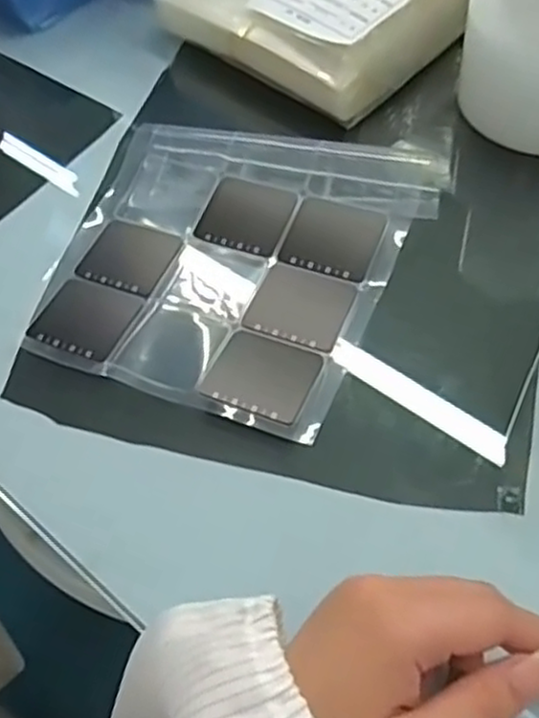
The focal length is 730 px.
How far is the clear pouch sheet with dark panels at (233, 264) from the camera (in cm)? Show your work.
Edge pixels: (80, 226), (369, 321)
Actual size ≈ 18.8 cm
Size in the image = √((369 - 80)² + (321 - 226)²) = 304 px
Depth = focal length · actual size / size in the image = 730 · 18.8 / 304 = 45.1 cm
